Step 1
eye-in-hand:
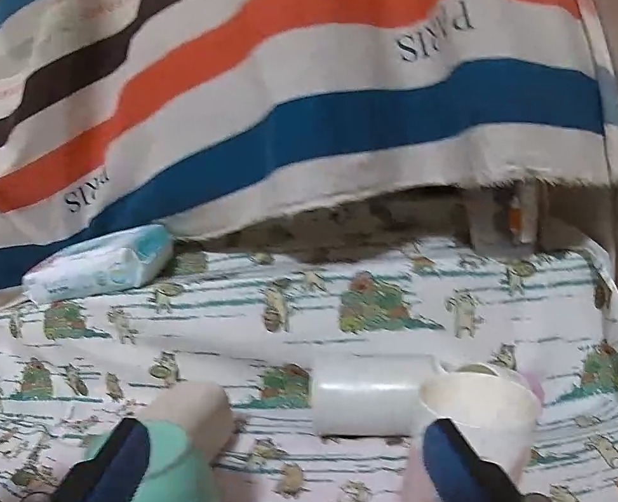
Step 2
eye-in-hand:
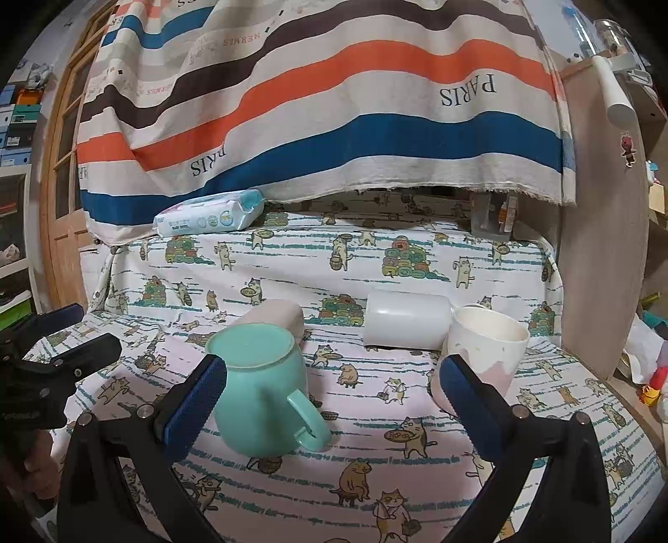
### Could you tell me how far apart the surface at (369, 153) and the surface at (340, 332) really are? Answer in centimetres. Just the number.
26.4

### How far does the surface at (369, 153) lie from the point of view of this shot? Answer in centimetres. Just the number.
31.4

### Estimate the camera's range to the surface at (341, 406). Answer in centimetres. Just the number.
23.1

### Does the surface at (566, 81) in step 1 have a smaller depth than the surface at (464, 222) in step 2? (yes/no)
Yes.

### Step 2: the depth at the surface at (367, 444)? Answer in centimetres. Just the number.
18.2

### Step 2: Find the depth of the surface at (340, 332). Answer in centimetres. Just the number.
38.6

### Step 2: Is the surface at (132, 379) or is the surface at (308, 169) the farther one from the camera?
surface at (308, 169)

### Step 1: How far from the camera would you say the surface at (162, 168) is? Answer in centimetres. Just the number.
46.1

